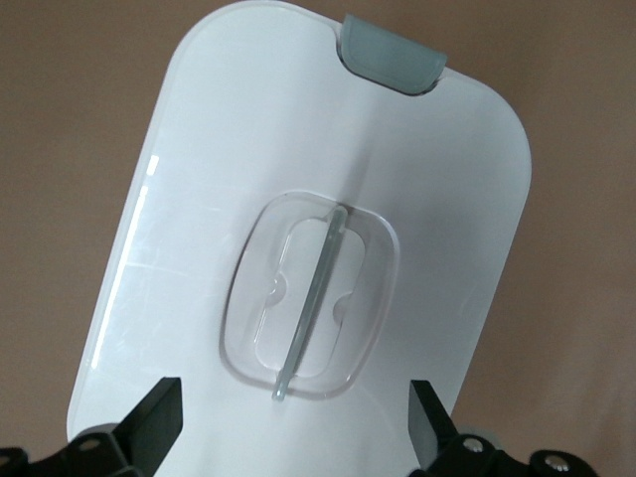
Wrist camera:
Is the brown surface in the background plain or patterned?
Plain, with no clear pattern
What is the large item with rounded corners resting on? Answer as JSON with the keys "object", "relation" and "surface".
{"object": "large white plastic item", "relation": "on", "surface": "brown surface"}
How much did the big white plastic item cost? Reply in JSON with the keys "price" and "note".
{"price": null, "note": "The photo doesn't show what it cost, so I can't tell."}
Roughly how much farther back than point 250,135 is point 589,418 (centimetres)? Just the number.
22.3
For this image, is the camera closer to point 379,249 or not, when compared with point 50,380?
Yes
